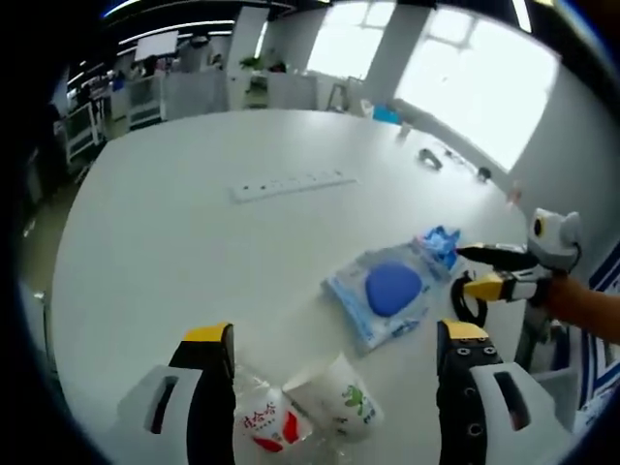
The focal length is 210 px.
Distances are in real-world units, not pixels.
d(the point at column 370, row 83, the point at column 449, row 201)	109 in
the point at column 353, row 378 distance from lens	6 in
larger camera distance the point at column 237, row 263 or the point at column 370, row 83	the point at column 370, row 83
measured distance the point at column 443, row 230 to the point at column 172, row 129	35 in
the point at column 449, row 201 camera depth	24 in
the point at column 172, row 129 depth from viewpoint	19 in
